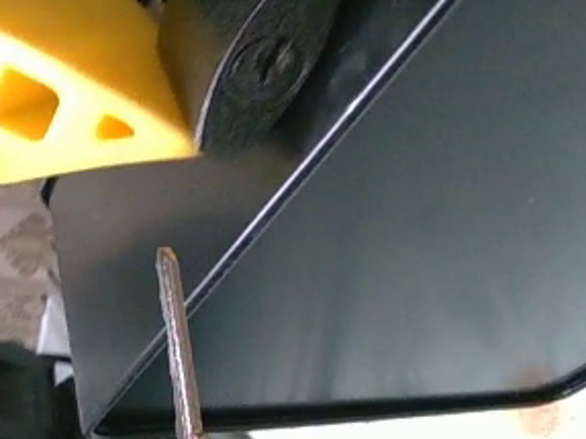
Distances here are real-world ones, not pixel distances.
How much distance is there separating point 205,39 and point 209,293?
56 millimetres

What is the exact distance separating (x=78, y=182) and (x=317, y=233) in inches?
3.53

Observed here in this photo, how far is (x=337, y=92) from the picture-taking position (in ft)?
0.380

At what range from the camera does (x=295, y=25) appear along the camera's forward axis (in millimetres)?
107

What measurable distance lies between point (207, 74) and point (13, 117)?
33 mm

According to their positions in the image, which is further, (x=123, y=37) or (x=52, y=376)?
(x=52, y=376)

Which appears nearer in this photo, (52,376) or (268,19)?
(268,19)

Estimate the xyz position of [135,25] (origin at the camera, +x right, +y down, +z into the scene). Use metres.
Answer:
(-0.027, -0.033, 0.132)

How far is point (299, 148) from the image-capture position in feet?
0.403

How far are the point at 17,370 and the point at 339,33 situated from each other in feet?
1.474

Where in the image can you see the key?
(184, 368)

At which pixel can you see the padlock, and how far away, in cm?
(254, 62), 10.7 cm

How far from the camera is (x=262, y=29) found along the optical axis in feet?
0.342

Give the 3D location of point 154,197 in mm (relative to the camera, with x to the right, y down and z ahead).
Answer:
(-29, -5, 167)

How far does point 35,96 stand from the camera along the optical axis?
4.72 inches

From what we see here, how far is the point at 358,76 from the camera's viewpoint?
0.112 metres

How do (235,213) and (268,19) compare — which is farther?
(235,213)

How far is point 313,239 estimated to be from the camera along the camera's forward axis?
0.143m

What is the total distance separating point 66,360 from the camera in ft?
1.804
